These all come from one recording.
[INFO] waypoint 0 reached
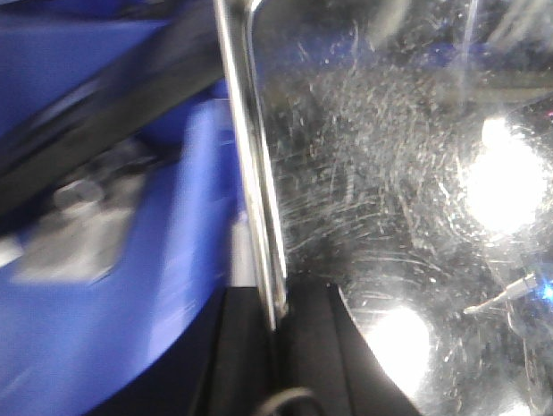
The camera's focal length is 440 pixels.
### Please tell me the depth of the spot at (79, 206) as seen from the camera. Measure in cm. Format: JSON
{"answer_cm": 48.0}

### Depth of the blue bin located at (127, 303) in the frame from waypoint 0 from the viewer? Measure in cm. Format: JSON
{"answer_cm": 42.8}

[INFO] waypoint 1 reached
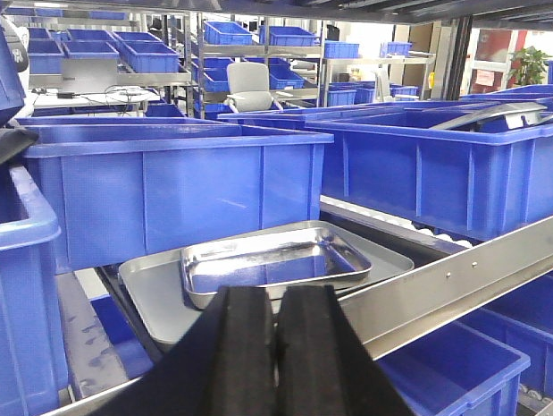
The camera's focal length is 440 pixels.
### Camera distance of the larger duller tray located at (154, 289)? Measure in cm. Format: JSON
{"answer_cm": 56.2}

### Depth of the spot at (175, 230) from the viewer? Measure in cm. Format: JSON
{"answer_cm": 67.7}

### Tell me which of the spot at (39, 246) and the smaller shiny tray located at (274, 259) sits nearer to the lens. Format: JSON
{"answer": "spot at (39, 246)"}

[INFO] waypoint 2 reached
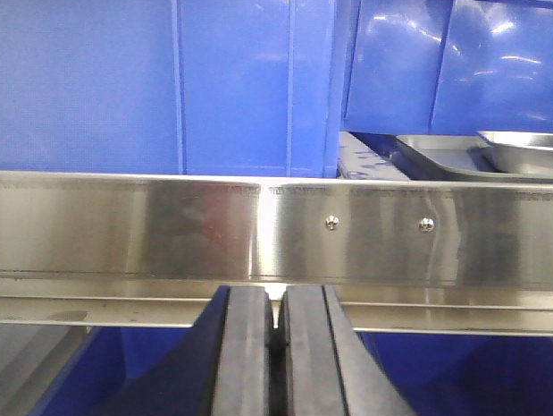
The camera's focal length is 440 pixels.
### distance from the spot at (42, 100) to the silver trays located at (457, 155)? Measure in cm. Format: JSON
{"answer_cm": 42.5}

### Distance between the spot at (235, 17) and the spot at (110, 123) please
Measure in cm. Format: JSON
{"answer_cm": 10.4}

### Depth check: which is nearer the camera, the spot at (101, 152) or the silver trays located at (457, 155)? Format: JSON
{"answer": "spot at (101, 152)"}

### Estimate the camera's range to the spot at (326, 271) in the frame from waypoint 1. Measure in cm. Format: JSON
{"answer_cm": 61.9}

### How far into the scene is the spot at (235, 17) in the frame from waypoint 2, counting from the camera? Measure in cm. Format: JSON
{"answer_cm": 25.5}

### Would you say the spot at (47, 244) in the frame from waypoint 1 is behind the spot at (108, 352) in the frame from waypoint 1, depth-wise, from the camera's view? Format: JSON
{"answer": false}

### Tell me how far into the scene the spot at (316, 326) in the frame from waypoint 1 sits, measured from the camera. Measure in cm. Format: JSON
{"answer_cm": 9.6}

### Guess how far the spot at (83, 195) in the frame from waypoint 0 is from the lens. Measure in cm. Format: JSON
{"answer_cm": 48.3}

